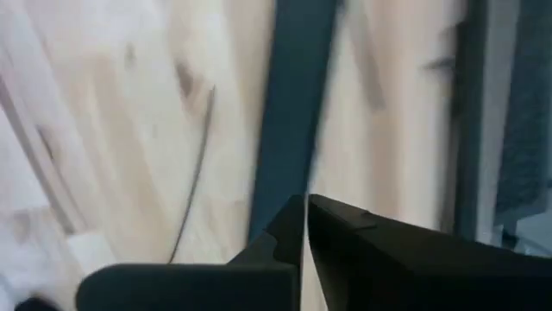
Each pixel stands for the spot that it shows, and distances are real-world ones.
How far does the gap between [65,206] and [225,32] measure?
0.195 meters

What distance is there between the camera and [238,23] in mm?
204

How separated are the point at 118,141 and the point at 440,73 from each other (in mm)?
269

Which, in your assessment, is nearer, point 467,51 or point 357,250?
point 357,250

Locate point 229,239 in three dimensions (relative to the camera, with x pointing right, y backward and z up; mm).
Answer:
(-44, -260, -77)

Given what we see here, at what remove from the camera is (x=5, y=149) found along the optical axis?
0.214m

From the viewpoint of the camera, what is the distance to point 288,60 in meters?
0.216

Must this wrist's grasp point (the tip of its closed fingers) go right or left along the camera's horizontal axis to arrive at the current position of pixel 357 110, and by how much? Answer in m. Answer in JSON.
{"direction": "right", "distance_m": 0.057}

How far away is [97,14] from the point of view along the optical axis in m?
0.192

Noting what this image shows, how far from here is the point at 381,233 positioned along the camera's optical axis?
0.065 meters

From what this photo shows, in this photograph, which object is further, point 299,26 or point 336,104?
point 336,104

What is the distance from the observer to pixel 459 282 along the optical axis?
0.035m

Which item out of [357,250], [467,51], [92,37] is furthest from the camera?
[467,51]

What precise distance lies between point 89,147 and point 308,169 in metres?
0.180

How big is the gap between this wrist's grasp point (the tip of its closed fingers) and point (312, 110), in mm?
135

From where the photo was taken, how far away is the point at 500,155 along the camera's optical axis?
25.5 centimetres

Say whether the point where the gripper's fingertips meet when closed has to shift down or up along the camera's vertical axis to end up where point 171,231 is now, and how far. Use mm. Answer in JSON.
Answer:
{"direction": "down", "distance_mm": 48}

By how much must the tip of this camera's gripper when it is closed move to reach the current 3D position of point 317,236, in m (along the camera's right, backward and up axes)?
(0.002, 0.021, -0.006)

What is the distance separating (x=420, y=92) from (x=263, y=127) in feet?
0.447

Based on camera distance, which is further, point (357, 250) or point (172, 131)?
point (172, 131)

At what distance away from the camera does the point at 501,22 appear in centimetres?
20.9

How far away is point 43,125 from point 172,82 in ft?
0.341

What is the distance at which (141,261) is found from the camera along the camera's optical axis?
25.7cm

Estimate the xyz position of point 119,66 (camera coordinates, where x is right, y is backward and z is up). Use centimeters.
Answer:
(-11.6, -20.4, 6.7)

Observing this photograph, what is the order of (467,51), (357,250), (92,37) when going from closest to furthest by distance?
(357,250) → (92,37) → (467,51)

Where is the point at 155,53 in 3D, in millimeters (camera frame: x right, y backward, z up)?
(-89, -204, 76)

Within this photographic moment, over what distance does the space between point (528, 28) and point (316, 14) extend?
175 mm
